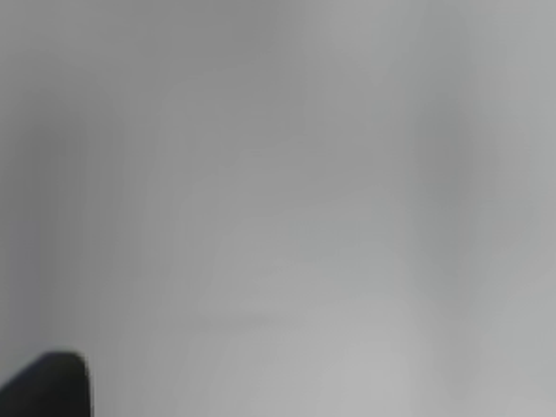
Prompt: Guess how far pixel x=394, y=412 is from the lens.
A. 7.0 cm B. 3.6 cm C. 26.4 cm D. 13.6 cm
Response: C. 26.4 cm

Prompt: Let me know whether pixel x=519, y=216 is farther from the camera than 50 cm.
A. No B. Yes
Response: A. No

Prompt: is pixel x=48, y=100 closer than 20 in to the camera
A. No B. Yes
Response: B. Yes

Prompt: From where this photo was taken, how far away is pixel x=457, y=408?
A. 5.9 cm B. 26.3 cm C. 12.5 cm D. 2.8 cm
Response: B. 26.3 cm

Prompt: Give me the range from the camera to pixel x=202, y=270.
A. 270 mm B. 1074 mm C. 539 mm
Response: A. 270 mm

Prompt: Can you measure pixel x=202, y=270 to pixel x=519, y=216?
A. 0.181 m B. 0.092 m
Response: B. 0.092 m

